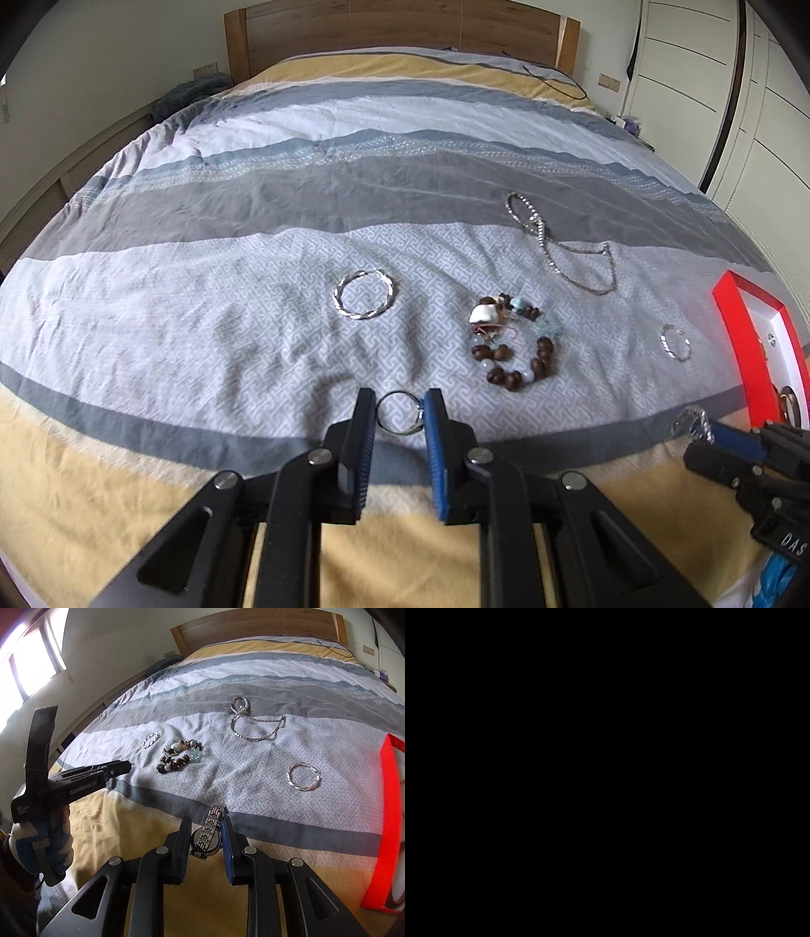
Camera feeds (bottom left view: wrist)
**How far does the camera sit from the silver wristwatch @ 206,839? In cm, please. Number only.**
10.4

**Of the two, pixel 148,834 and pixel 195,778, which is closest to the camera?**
pixel 148,834

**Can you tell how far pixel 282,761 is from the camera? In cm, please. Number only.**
16.6

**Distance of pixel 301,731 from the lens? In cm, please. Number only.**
18.3

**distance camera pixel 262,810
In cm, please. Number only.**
13.9

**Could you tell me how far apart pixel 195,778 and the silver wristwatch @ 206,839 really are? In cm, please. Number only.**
9.4

